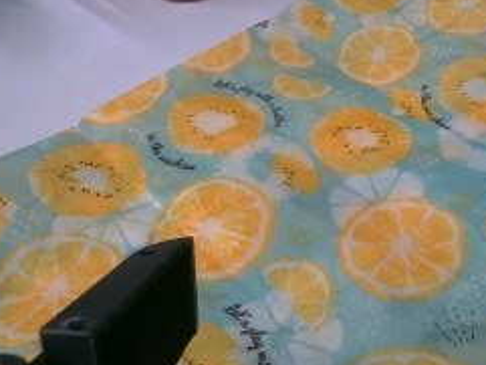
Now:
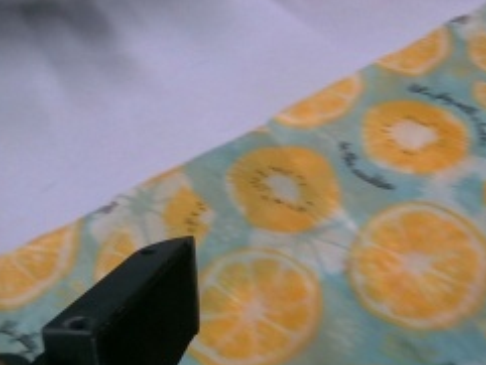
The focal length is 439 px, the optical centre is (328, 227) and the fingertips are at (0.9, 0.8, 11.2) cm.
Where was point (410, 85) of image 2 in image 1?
[214, 81]
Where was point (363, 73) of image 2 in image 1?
[170, 73]
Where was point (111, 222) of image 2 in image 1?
out of view
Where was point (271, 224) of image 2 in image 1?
[77, 211]
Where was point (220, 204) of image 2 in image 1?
[23, 197]
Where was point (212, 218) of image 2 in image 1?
[14, 211]
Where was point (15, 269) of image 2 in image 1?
out of view
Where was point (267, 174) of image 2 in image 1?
[75, 168]
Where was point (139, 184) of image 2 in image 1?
out of view
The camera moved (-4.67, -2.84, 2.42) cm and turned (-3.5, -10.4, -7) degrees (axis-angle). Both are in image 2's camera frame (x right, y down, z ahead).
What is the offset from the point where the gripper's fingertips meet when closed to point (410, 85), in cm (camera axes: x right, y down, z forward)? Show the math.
In image 1: (214, 81)
Lens distortion: small
Without the rotation = (214, 81) rotated by (3.5, 10.4, 7) degrees = (314, 47)
Parallax in x = 314 - 410 = -96 px
Pixels from centre = 314 - 328 = -14 px
Depth = (focal length * move right - pixels from centre * move ahead) / parallax = (439 * (-4.67) - (-14) * 2.42) / (-96) = (-2050.13 - (-33.88)) / (-96) = -2016.25 / (-96) = 21.0 cm
Right of the camera = (x - centre x) * depth / focal length = (410 - 328) * 21.0 / 439 = 3.9 cm
Down from the camera = (y - centre y) * depth / focal length = (85 - 227) * 21.0 / 439 = -6.8 cm
Offset = (right, down, depth) - fingertips = (3.9, -6.8, 21.0) - (0.9, 0.8, 11.2) = (3.0, -7.6, 9.8) cm
Would the fingertips close on that exact spot? no
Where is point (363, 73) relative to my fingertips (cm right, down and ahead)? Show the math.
In image 1: (170, 73)
Lens distortion: small
Without the rotation = (170, 73) rotated by (3.5, 10.4, 7) degrees = (273, 37)
Parallax in x = 273 - 363 = -90 px
Pixels from centre = 273 - 328 = -55 px
Depth = (focal length * move right - pixels from centre * move ahead) / parallax = (439 * (-4.67) - (-55) * 2.42) / (-90) = (-2050.13 - (-133.1)) / (-90) = -1917.03 / (-90) = 21.3 cm
Right of the camera = (x - centre x) * depth / focal length = (363 - 328) * 21.3 / 439 = 1.7 cm
Down from the camera = (y - centre y) * depth / focal length = (73 - 227) * 21.3 / 439 = -7.5 cm
Offset = (right, down, depth) - fingertips = (1.7, -7.5, 21.3) - (0.9, 0.8, 11.2) = (0.8, -8.3, 10.1) cm
Would the fingertips close on that exact spot? no
